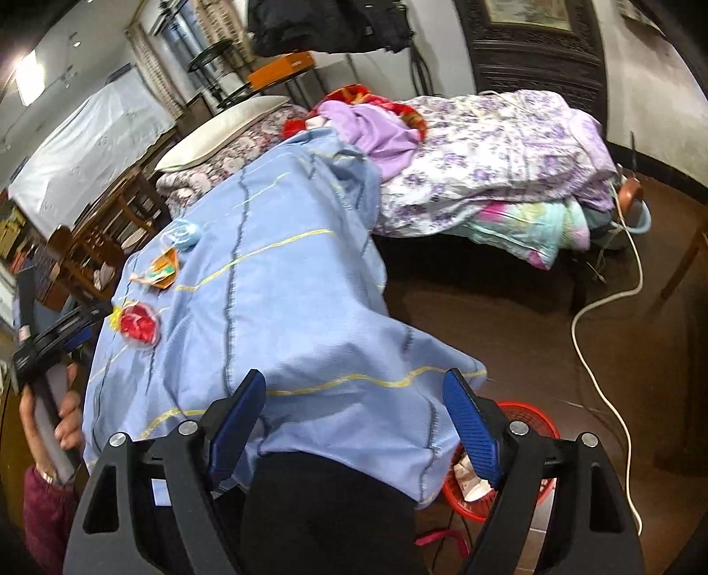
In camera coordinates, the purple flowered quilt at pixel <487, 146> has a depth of 43.4 cm.
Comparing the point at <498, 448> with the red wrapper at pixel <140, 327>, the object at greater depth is the red wrapper at pixel <140, 327>.
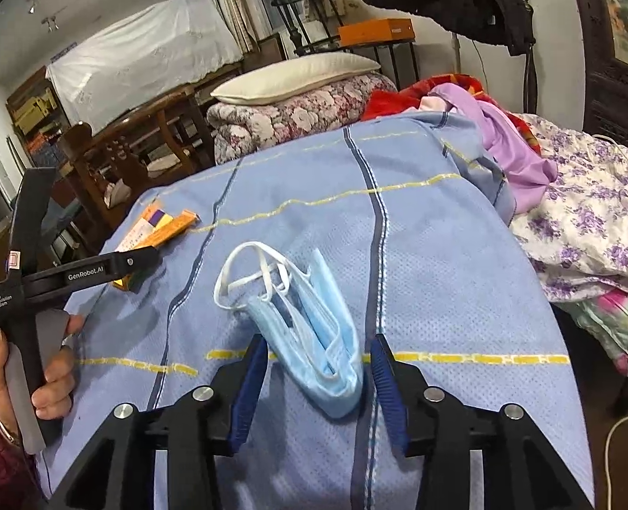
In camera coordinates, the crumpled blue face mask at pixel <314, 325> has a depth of 12.9 cm.
